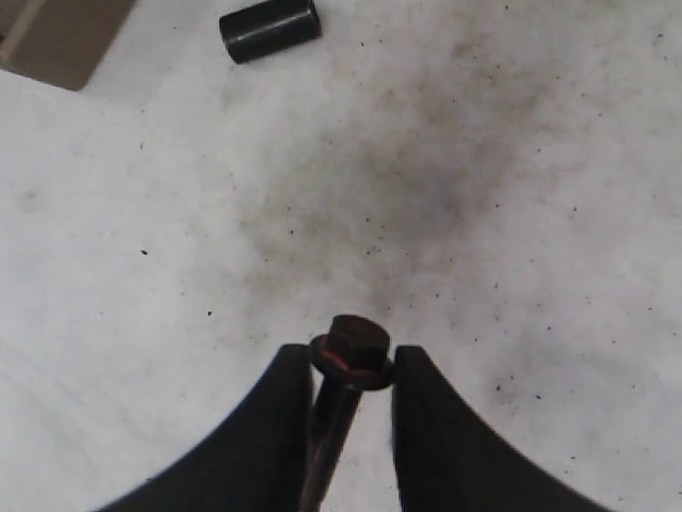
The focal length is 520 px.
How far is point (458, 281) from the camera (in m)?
0.19
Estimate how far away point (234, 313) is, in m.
0.21
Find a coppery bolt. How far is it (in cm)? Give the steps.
Pixel: (356, 340)
Endpoints: (330, 333), (387, 356)
Apparent size = sqrt((387 - 330)^2 + (356 - 333)^2) = 61 px
Actual size ≈ 1.3 cm
Depth = focal length * actual size / apparent size = 520 * 1.3 / 61 = 11.1 cm
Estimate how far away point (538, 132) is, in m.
0.19
